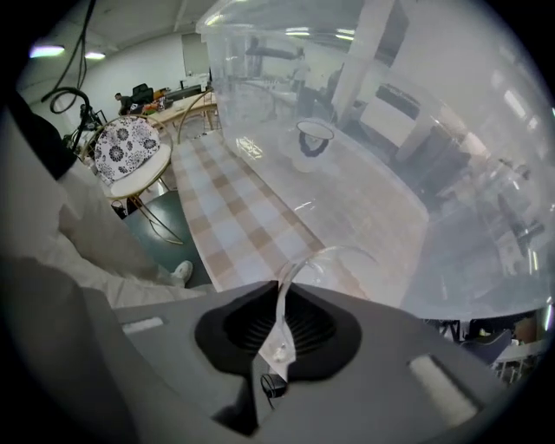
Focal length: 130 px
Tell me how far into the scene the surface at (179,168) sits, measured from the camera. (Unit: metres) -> 0.258 metres.
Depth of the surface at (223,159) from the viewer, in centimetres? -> 29.5 centimetres.
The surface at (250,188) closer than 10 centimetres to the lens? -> Nope.
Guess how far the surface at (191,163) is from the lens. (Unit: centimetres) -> 27.1 centimetres.
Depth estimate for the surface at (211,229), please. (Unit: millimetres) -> 214 millimetres.
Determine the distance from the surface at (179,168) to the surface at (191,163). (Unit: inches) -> 1.2 inches.
